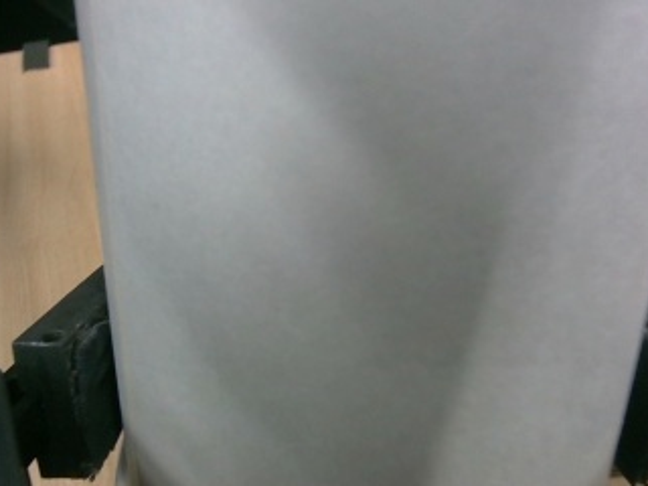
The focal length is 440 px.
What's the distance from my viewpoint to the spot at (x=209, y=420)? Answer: I'd say 5.6 centimeters.
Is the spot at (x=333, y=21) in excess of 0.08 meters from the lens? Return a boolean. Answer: false
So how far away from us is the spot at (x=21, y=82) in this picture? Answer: Estimated at 32.6 centimeters.
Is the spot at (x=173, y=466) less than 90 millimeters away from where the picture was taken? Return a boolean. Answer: true
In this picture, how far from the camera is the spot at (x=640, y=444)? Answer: That's 6.9 centimeters.
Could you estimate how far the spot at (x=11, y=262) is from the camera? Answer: Around 21.7 centimeters.
